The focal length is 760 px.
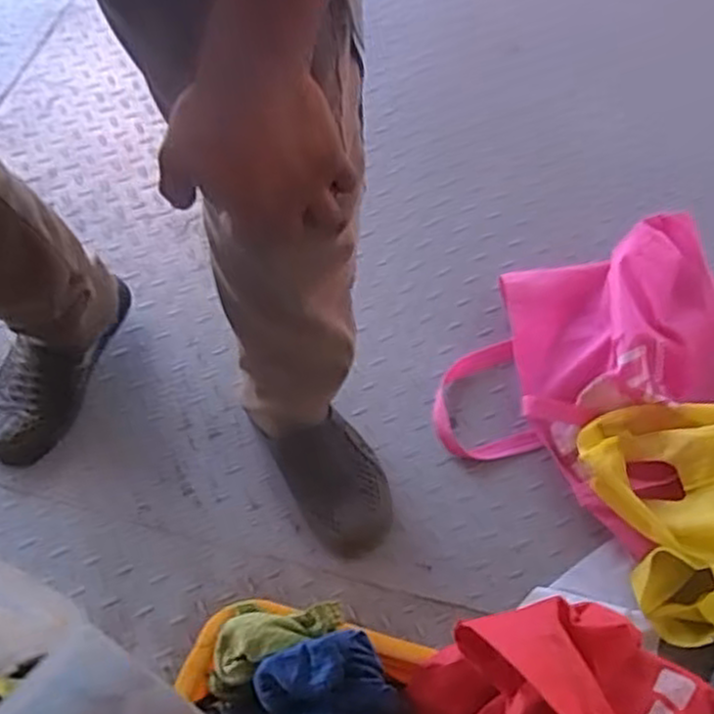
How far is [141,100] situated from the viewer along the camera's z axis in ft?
4.244

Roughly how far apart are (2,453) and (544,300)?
2.324 ft

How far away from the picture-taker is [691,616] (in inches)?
30.48

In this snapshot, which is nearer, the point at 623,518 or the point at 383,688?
the point at 383,688

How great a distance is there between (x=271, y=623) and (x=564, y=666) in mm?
238

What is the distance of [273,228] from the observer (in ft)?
1.923

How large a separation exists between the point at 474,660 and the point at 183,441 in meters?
0.567

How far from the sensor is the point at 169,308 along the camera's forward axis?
3.658ft

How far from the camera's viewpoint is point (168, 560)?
90.9 centimetres

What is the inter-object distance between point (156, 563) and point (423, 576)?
311mm

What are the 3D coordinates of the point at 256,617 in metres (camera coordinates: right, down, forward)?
(-0.079, 0.206, 0.594)

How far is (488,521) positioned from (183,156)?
0.541 metres

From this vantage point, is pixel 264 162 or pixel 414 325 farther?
pixel 414 325

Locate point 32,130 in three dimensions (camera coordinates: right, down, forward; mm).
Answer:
(-453, -308, 1281)

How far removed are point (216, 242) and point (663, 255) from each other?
556 millimetres

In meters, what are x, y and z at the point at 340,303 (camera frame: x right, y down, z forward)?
(-0.012, -0.048, 0.803)

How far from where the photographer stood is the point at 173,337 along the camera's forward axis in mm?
1090

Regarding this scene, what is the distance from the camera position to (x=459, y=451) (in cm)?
92.8

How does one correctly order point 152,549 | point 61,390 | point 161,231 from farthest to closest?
point 161,231 → point 61,390 → point 152,549

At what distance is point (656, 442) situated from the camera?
852mm

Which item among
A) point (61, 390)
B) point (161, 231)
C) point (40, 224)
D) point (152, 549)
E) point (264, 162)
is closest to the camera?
point (264, 162)

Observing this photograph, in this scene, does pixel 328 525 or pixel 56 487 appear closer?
pixel 328 525

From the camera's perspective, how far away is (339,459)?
35.86 inches
